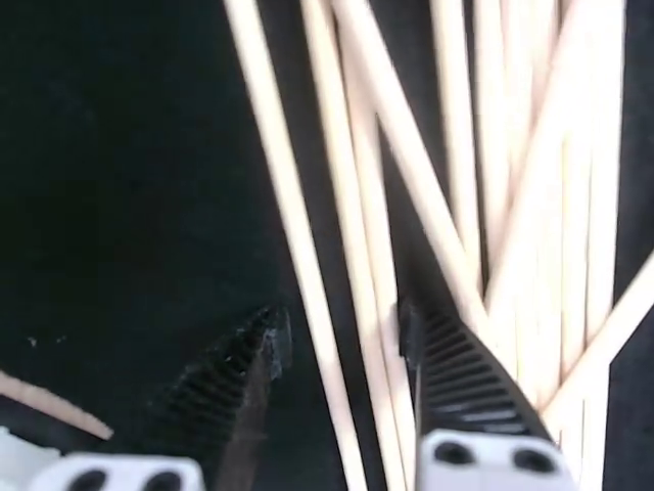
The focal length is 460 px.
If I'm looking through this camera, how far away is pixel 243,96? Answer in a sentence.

I'd say 10.8 centimetres.

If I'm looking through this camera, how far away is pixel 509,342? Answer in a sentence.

I'd say 13.2 centimetres.

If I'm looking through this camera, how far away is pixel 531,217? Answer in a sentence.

I'd say 11.7 centimetres.

